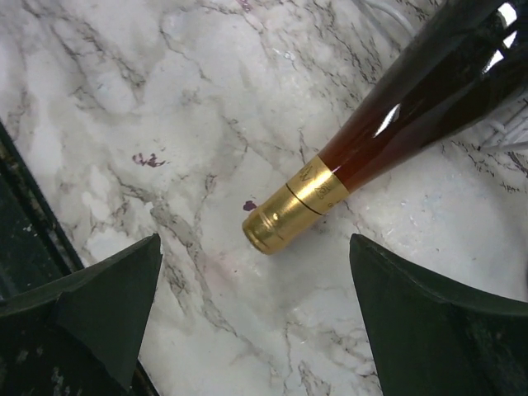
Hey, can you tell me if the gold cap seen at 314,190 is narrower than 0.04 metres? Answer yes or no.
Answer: Yes.
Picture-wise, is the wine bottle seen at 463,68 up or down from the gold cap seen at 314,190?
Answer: Up.
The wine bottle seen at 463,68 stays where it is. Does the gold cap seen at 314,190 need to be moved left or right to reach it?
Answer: Right.
